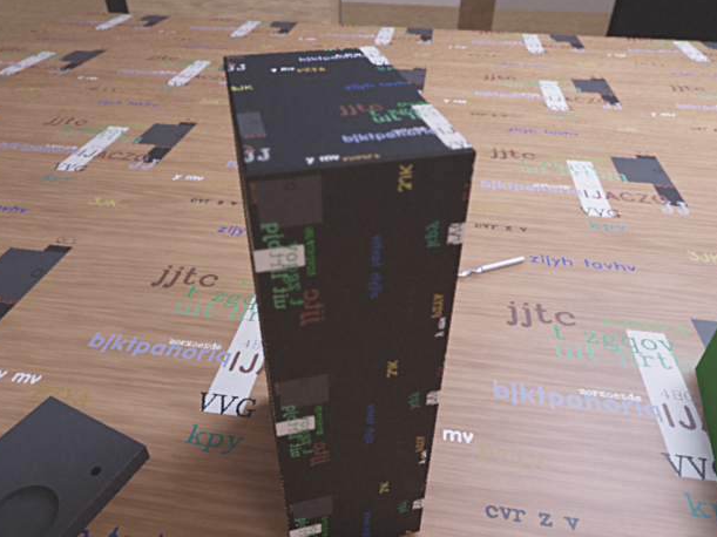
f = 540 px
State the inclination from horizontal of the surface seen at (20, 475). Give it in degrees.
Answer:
0
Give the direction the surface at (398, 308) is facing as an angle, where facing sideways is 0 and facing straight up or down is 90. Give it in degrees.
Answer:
0
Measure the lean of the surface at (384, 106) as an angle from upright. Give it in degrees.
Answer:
90
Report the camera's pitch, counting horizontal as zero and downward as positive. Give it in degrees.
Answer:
38
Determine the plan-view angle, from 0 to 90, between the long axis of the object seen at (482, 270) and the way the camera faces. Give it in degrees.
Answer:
68
